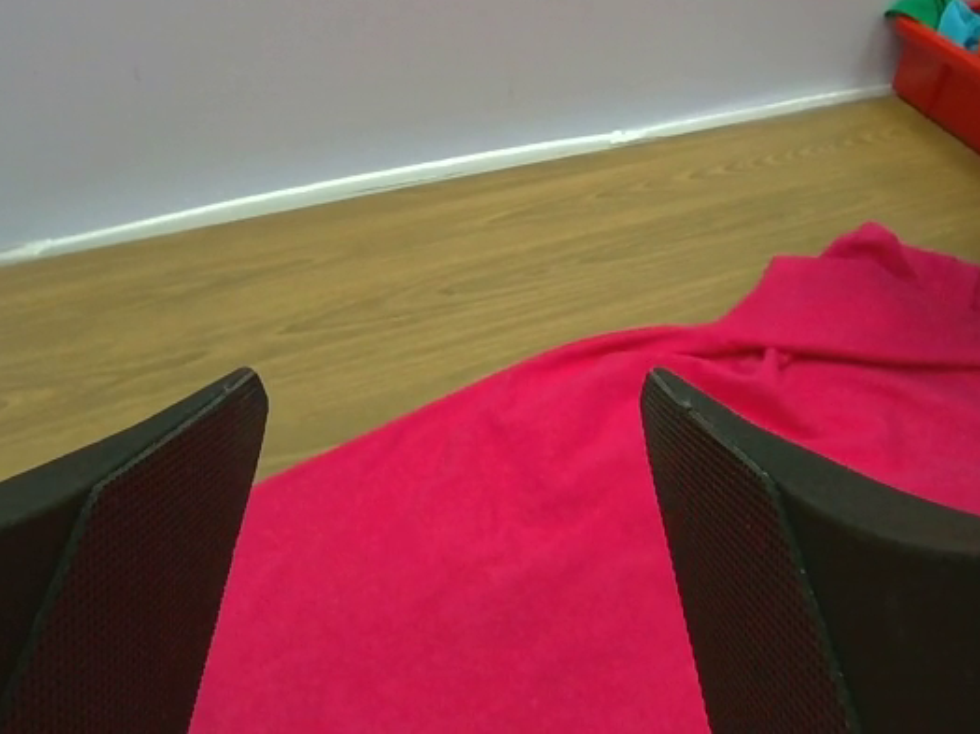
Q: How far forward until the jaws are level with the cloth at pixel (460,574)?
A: 58 mm forward.
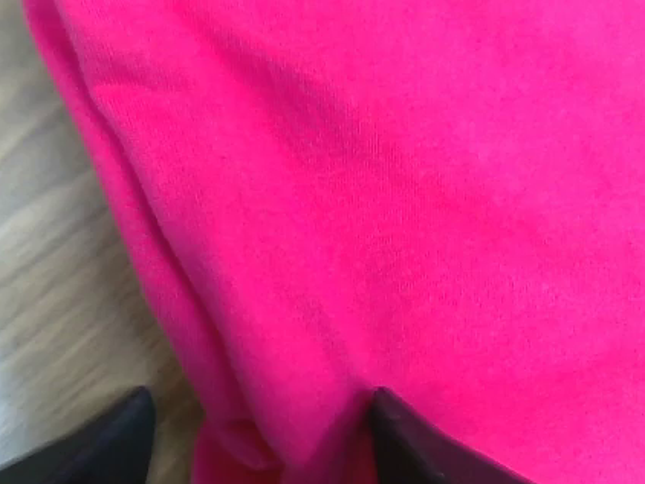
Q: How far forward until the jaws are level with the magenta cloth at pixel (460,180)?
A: 40 mm forward.
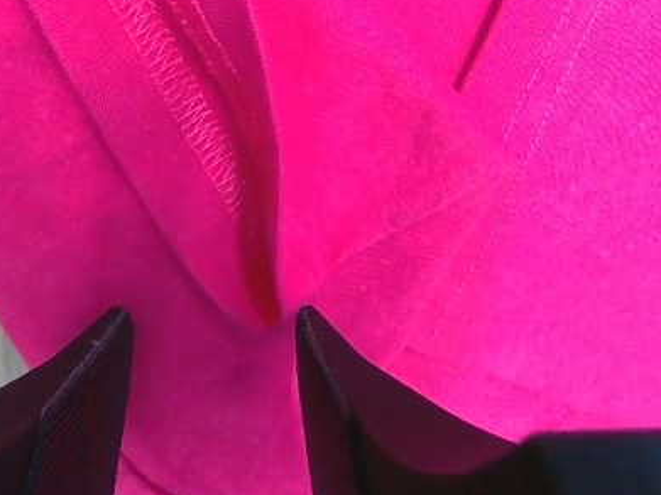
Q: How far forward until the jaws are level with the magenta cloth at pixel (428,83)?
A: 37 mm forward.
